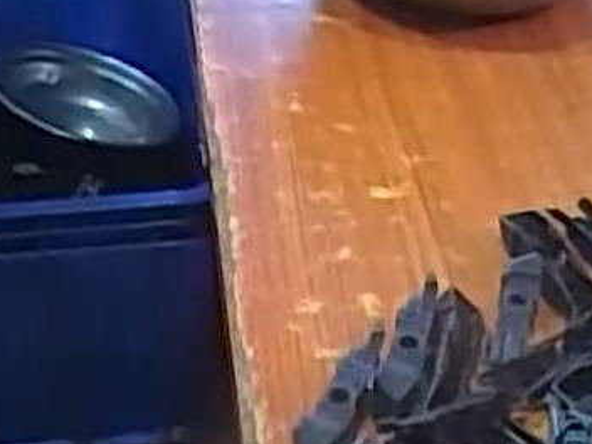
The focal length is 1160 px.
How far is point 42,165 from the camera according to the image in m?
1.146

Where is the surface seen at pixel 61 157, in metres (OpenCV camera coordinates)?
(-0.222, -0.061, 1.136)

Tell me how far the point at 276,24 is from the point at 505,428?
298mm

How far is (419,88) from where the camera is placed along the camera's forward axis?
570 millimetres

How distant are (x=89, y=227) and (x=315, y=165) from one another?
18.96 inches

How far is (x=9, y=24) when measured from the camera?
130.3cm

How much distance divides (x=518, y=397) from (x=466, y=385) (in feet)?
0.061

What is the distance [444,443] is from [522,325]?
7.3 centimetres

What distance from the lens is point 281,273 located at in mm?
460

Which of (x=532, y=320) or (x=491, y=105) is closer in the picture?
(x=532, y=320)

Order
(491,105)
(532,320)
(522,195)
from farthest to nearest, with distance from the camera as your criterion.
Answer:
(491,105), (522,195), (532,320)

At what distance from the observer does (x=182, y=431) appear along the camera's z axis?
1.122 metres

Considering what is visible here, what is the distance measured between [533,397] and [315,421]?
0.260 ft

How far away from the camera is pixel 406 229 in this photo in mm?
487

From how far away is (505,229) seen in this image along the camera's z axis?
0.471m

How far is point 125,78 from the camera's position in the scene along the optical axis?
126.9cm

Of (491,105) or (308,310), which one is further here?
(491,105)

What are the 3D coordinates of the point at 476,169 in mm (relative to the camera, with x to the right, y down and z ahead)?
(82, -24, 517)

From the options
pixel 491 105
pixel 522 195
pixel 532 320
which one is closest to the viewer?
pixel 532 320

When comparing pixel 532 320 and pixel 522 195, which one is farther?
pixel 522 195

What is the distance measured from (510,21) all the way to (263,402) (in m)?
0.303

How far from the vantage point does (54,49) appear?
1285 millimetres

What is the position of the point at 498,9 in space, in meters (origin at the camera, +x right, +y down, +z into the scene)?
(0.111, -0.115, 0.629)
